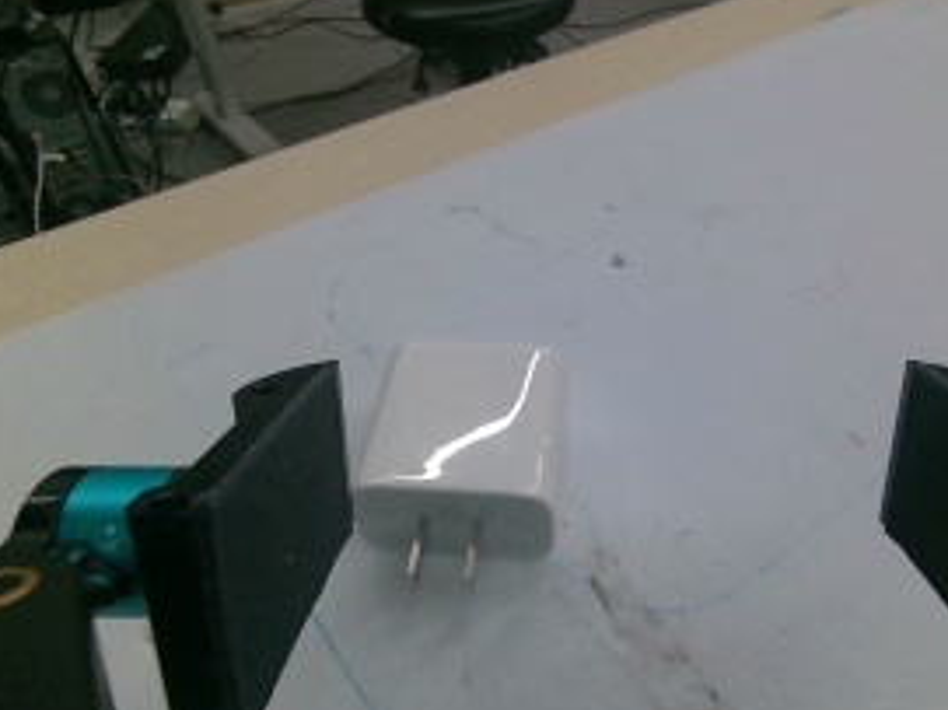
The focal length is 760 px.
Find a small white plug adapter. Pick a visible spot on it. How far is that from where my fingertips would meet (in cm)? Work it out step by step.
Where the fingertips would meet: at (614, 448), depth ≈ 11.4 cm
Small white plug adapter: at (460, 477), depth ≈ 16.9 cm
Ahead = object depth − fingertip depth = 16.9 − 11.4 = 5.5 cm
Right of the fingertips ≈ -3.0 cm
Down from the fingertips ≈ 1.0 cm
Distance = √(ahead² + right² + down²) = √(5.5² + (-3.0)² + 1.0²) = 6.3 cm
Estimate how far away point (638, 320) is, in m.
0.25
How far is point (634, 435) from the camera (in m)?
0.21
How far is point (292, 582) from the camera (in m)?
0.08
